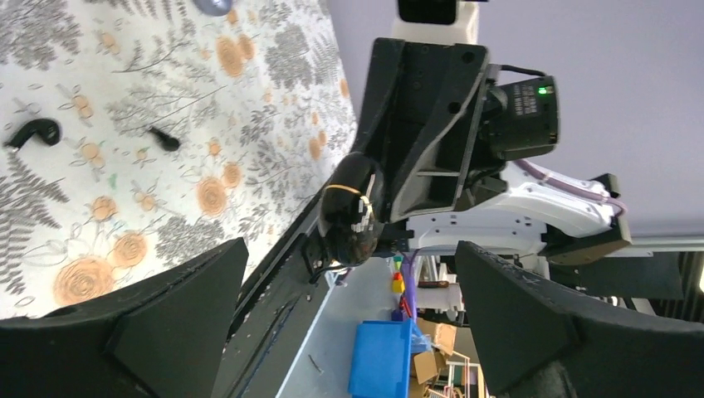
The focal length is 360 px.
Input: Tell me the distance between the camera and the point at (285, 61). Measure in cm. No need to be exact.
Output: roughly 54 cm
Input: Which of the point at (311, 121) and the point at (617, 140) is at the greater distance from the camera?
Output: the point at (617, 140)
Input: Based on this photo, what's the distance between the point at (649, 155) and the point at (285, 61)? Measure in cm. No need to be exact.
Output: roughly 73 cm
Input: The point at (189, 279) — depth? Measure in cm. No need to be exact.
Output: roughly 10 cm
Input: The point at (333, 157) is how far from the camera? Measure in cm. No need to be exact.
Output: roughly 68 cm
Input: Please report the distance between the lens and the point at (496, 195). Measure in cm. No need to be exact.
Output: roughly 37 cm
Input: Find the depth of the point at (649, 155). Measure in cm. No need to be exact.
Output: roughly 71 cm
